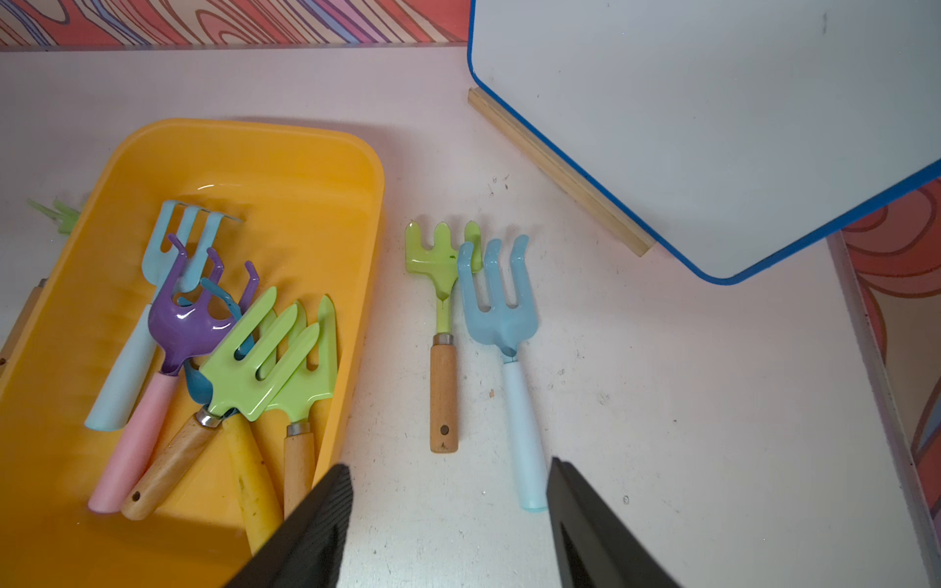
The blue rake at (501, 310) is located 20.7 centimeters from the end effector's fingertips.
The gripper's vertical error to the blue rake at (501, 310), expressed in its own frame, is 5.7 centimeters down.
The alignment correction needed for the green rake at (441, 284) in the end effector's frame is 1.5 centimeters to the left and 4.2 centimeters down.
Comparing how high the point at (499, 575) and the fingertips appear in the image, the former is lower.
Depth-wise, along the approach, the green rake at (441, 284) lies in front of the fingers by 21.4 centimeters.
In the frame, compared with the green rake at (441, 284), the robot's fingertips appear lower.
